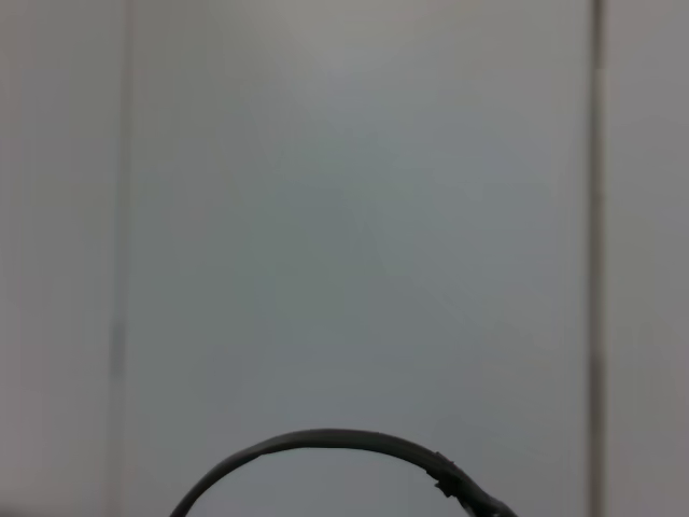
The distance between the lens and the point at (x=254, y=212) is 19.9 inches.
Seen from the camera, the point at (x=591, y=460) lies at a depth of 15.0 inches.
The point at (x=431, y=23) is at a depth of 17.1 inches.
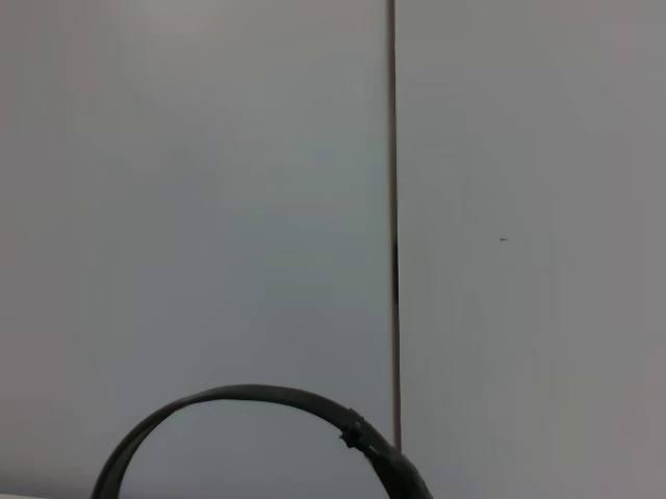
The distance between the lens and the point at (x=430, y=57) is 18.2 inches.
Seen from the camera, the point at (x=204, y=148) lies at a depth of 20.2 inches.
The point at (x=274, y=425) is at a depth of 19.8 inches.
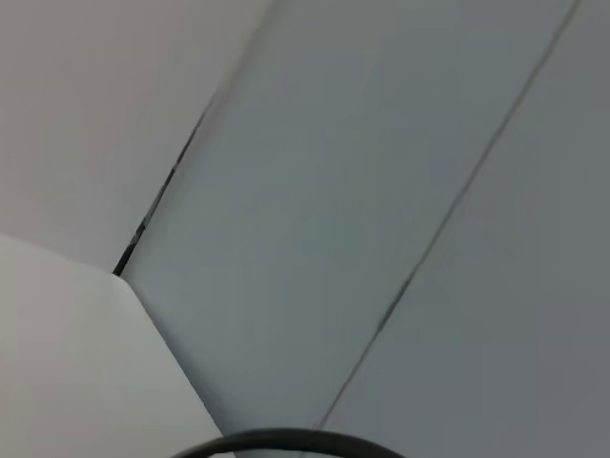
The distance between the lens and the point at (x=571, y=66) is 19.8 inches.
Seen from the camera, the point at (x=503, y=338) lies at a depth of 18.8 inches.
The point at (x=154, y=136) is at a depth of 32.2 inches.
